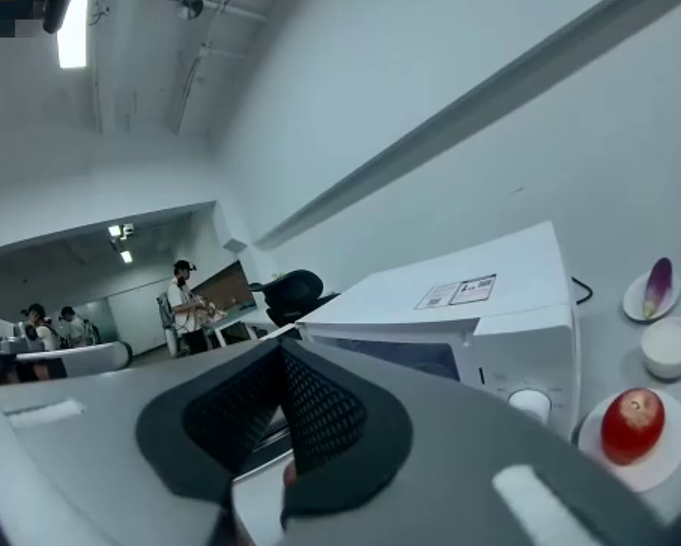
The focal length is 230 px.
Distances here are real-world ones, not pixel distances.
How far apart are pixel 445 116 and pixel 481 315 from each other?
49.00 inches

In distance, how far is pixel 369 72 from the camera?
99.1cm

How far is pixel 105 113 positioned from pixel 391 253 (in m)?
3.05

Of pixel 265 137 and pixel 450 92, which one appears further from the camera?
pixel 265 137

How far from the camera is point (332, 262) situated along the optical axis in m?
1.94

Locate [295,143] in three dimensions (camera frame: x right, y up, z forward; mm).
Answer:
(-315, 974, 1507)

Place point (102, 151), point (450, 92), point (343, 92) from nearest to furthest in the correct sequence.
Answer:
1. point (450, 92)
2. point (343, 92)
3. point (102, 151)

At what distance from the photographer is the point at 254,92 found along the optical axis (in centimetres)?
152.0

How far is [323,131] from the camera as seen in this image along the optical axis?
132.9cm

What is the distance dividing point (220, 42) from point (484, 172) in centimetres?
225.2

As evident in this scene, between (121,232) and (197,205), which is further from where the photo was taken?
(121,232)

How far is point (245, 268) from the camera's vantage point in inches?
103.27

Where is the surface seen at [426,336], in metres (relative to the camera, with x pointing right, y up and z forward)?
(0.098, -0.073, 0.262)

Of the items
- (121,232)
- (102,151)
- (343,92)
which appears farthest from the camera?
(121,232)

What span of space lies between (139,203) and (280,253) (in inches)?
64.39

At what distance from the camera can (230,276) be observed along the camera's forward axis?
10.786 feet

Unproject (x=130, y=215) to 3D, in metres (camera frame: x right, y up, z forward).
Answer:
(-2.093, 0.502, 1.615)

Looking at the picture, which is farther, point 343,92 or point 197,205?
point 197,205

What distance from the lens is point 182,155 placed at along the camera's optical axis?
2.05m

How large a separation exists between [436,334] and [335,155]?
1382mm

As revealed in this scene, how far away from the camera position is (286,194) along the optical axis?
1.78 metres

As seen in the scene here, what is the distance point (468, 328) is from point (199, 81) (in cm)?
270.9

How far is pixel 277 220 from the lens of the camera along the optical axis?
77.75 inches
